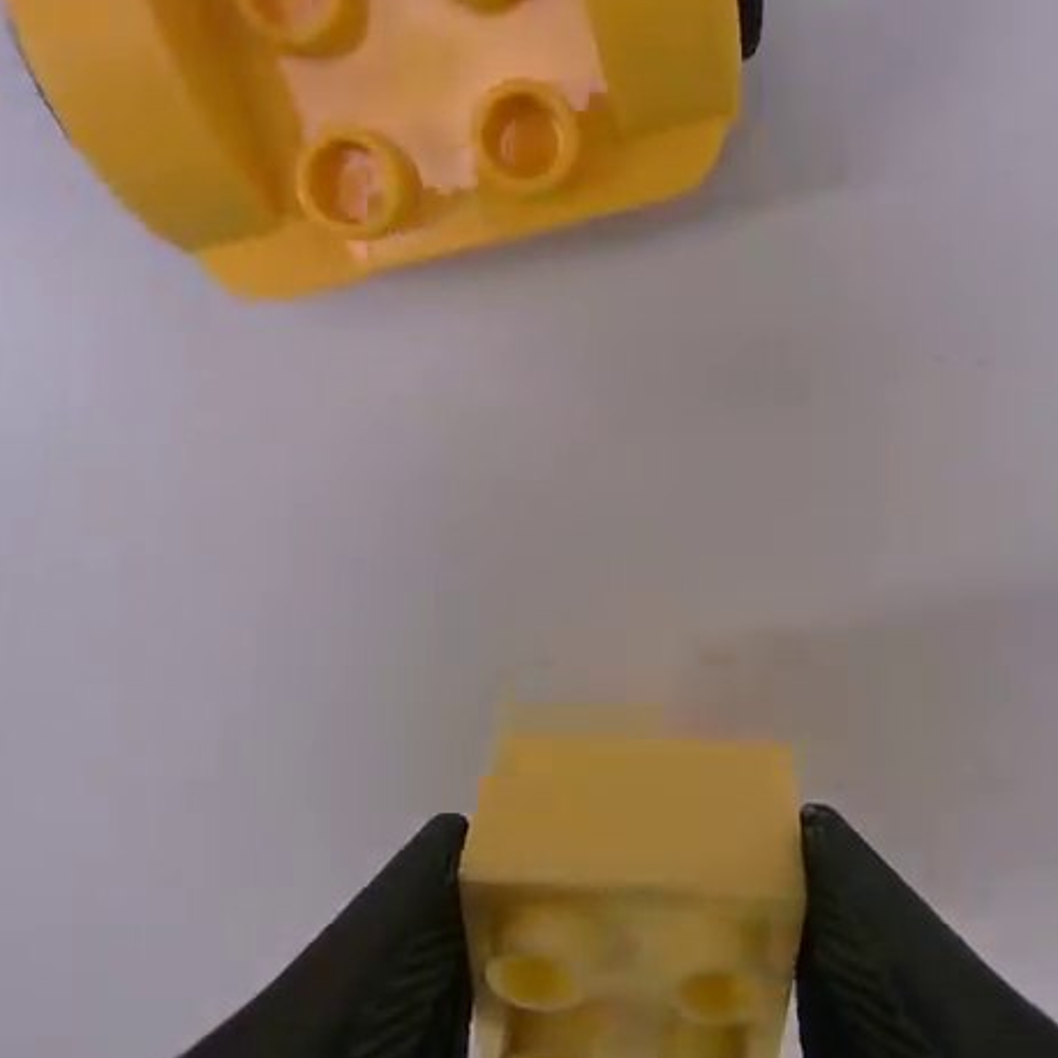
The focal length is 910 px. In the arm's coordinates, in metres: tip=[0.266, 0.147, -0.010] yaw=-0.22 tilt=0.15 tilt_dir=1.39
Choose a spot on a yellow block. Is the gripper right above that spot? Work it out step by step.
Yellow block: at (631, 807)
Spot straight below the gripper: (635, 860)
Error right in the picture ~ 0.000 m
Error up in the picture ~ 0.009 m
Picture right, in the arm's axes = (cos(yaw), sin(yaw)) = (cos(-0.22), sin(-0.22)) = (0.976, -0.218)
Picture up, in the arm's axes = (-sin(yaw), cos(yaw)) = (0.218, 0.976)
Move = error right * picture right + error up * picture up = 0.000 * (0.976, -0.218) + 0.009 * (0.218, 0.976) = (0.002, 0.009) m
Goal = tip + move = (0.266, 0.147) + (0.002, 0.009) = (0.268, 0.156) m
Length of the move = sqrt(0.002**2 + 0.009**2) = 0.009 m
Lined up (within 0.02 m)? 0.009 < 0.02, so yes
